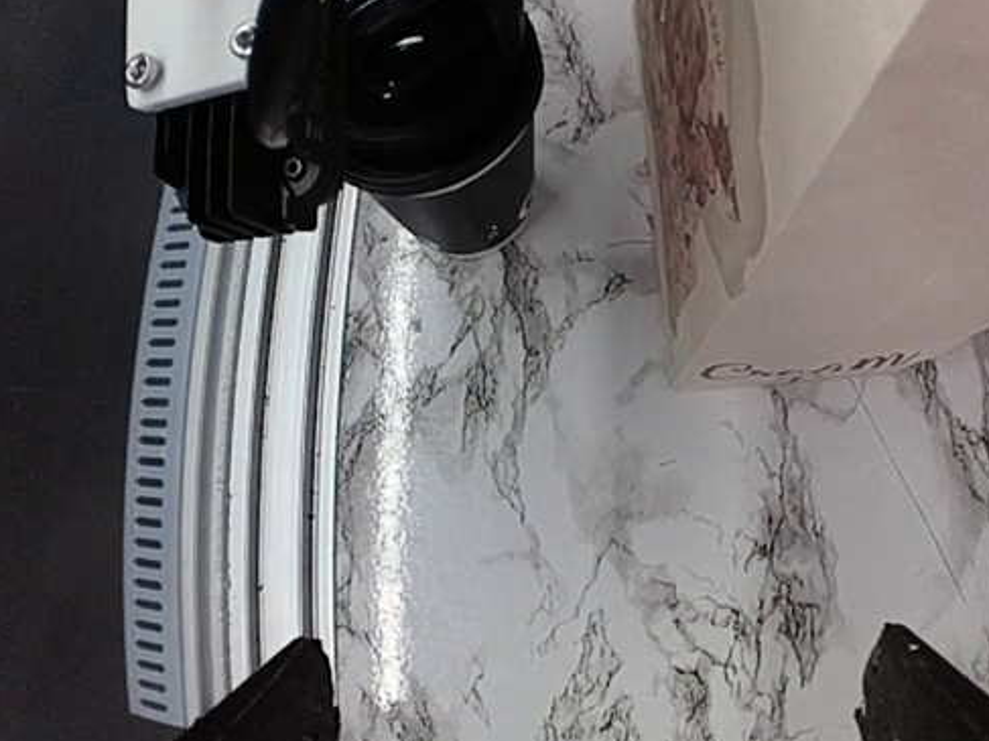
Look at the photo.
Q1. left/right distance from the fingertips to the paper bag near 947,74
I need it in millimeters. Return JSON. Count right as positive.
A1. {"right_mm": 44}

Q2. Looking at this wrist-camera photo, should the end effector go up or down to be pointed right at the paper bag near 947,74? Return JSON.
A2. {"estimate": "up"}

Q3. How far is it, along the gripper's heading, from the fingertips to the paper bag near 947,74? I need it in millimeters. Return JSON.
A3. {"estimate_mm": 22}

